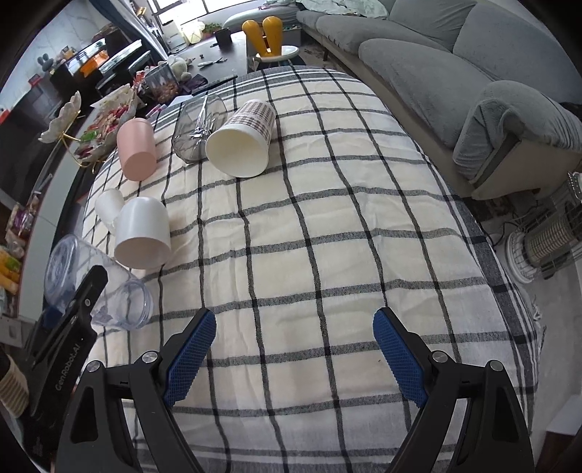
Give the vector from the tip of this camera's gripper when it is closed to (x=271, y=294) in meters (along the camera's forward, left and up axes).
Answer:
(0.071, 0.022, -0.004)

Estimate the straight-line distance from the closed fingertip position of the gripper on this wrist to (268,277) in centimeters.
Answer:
8.2

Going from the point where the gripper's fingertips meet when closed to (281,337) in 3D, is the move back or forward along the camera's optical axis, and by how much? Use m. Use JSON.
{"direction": "forward", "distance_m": 0.056}

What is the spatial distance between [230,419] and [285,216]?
0.211m

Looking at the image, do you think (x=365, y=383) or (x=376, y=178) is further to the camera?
(x=376, y=178)

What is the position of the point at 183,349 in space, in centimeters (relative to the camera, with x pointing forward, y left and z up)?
(7.6, 4.4, -4.0)

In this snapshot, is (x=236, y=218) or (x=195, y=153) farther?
(x=195, y=153)

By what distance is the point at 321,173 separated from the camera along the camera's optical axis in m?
0.241

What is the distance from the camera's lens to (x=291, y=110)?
0.955ft

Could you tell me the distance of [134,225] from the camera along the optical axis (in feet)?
0.593

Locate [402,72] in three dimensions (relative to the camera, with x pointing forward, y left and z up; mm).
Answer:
(506, -360, 594)

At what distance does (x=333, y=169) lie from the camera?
0.240 metres

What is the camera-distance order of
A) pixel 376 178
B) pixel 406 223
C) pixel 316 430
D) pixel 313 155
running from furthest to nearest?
pixel 313 155 > pixel 376 178 > pixel 406 223 > pixel 316 430

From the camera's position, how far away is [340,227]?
0.215 meters

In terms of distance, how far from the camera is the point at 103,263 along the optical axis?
0.491 ft

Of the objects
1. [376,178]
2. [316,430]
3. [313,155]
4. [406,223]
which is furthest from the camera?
[313,155]

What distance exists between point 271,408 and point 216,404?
5.4 centimetres

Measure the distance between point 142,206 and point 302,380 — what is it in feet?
0.765

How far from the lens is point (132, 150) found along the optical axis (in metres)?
0.243

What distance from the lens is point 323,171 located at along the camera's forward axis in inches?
9.49

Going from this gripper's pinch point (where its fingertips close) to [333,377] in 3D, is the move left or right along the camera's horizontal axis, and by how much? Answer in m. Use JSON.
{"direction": "right", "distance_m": 0.032}

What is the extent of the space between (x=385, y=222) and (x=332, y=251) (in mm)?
63

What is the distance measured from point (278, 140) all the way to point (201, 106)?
140 mm

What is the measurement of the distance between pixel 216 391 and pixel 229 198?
0.207m

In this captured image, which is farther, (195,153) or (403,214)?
(195,153)

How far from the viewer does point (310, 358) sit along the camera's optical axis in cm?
17.6

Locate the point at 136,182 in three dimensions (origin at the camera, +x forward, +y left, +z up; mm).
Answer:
(293, 262, 113)
